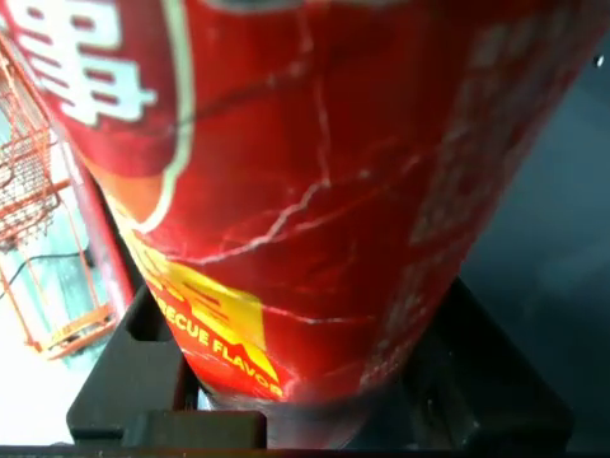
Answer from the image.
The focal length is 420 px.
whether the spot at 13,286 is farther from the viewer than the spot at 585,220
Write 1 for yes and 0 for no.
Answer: 1
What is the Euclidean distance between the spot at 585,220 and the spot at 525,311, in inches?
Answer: 2.5
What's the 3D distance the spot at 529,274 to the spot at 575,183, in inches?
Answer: 2.6
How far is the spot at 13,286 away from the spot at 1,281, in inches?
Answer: 1.6
